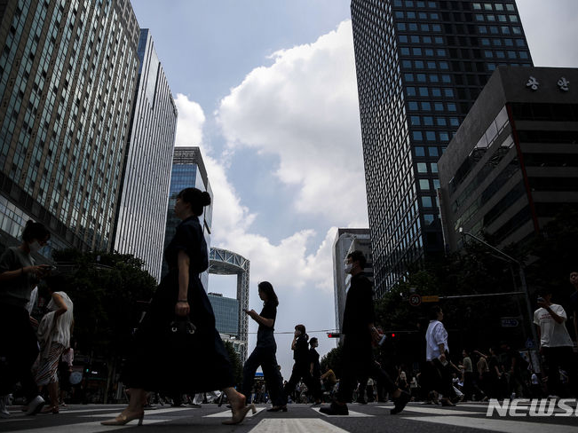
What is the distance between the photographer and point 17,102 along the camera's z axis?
117ft

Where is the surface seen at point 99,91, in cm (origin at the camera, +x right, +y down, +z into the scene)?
(-2516, -1663, 5562)

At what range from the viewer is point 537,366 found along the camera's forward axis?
1711 cm

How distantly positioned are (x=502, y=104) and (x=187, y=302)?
152ft

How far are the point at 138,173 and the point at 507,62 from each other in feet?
237

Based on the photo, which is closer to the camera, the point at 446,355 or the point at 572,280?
the point at 572,280

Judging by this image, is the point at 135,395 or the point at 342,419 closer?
the point at 135,395

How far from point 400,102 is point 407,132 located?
787 centimetres

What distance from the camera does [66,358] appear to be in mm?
8876

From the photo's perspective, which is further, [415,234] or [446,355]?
[415,234]

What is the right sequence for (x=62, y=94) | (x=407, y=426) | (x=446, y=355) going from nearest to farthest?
(x=407, y=426)
(x=446, y=355)
(x=62, y=94)

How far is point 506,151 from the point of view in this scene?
40450 millimetres

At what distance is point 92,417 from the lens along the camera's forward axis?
14.7 feet

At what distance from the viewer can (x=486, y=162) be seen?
44208mm

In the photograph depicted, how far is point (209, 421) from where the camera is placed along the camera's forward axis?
12.8ft

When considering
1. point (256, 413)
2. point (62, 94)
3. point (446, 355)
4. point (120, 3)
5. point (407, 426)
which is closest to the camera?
point (407, 426)

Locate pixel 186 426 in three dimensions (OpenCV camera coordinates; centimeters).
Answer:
(-76, 155, 307)

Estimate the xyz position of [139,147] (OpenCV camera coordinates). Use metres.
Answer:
(-26.49, -12.25, 74.07)

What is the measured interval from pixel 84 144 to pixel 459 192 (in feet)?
154

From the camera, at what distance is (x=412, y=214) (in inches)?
2744

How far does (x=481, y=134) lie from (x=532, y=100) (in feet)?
19.8

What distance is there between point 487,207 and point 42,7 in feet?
160

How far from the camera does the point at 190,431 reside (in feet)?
8.26
